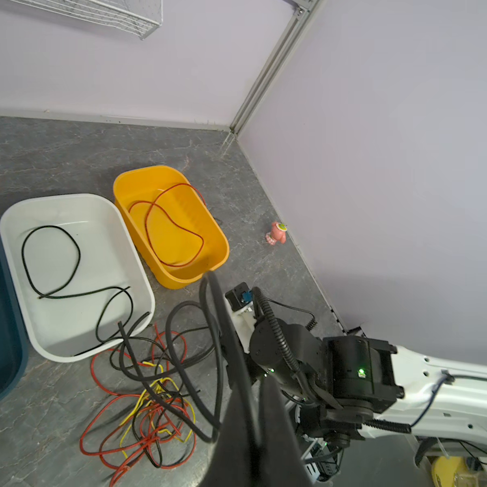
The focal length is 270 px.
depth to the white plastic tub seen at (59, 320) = 16.6 in
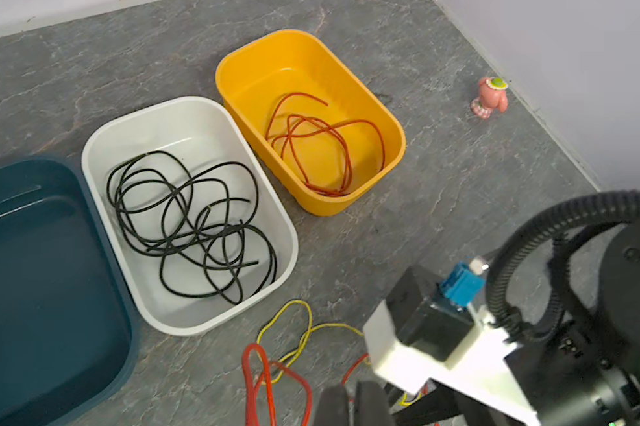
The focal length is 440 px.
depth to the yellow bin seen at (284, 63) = 25.4 in
